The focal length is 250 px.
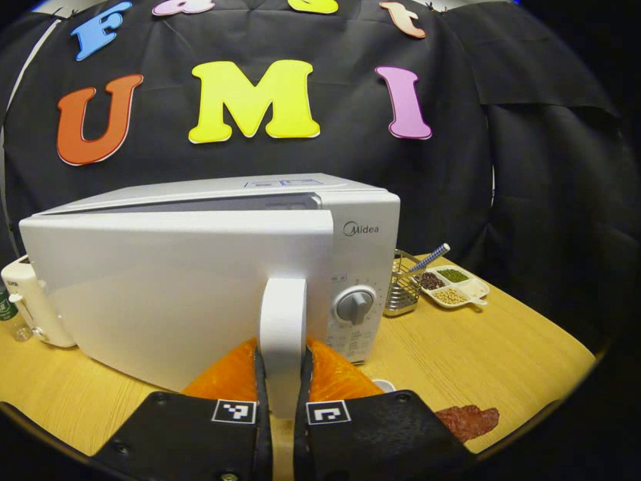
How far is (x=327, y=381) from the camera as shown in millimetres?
92

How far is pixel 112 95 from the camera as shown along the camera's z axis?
370mm

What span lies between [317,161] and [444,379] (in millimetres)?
616

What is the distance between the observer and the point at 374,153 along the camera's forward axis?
666mm

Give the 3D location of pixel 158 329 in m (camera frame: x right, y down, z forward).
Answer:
(-0.116, 0.077, 0.141)

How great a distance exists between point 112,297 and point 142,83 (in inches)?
26.70

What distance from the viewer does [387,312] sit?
36.8 cm

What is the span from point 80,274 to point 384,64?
3.057ft

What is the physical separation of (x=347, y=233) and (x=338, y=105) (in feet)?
1.961

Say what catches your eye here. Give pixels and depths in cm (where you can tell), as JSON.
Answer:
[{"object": "microwave", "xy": [213, 273], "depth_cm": 12.7}, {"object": "basket", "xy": [402, 292], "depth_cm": 38.5}, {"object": "dial", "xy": [354, 304], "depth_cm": 21.3}, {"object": "table", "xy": [490, 351]}]

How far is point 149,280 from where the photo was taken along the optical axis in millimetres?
126

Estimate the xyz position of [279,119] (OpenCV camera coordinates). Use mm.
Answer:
(-100, -364, 572)

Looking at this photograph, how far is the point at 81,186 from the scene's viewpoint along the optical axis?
410mm

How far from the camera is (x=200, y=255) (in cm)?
12.3

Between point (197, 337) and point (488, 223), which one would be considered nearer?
point (197, 337)

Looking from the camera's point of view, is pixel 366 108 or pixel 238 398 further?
pixel 366 108

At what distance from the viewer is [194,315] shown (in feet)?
0.450
